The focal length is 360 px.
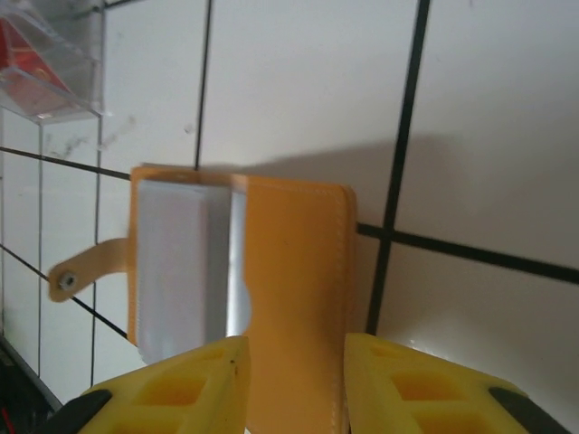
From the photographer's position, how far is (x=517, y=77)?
9.3 cm

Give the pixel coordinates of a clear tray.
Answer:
(55, 72)

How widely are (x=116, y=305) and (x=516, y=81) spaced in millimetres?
236

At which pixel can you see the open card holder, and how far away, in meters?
[298,271], 0.123 meters

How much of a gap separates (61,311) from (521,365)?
12.21 inches

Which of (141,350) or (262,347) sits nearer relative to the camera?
(262,347)

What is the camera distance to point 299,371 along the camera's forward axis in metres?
0.125

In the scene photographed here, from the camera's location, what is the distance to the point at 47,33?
20.5 cm

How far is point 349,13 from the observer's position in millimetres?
121

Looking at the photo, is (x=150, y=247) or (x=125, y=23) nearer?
(x=150, y=247)

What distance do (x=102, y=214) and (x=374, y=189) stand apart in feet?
0.618

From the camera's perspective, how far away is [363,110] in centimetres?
12.0

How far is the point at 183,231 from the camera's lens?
15.9cm

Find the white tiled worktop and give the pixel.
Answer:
[298,81]

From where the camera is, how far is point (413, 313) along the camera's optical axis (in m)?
0.113

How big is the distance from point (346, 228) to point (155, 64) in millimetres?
146

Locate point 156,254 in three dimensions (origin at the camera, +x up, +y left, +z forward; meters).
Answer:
(-0.016, 0.065, 0.174)

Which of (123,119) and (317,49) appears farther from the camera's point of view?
(123,119)

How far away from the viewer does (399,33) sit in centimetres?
11.1

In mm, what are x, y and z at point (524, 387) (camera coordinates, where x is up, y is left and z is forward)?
(-45, -64, 96)
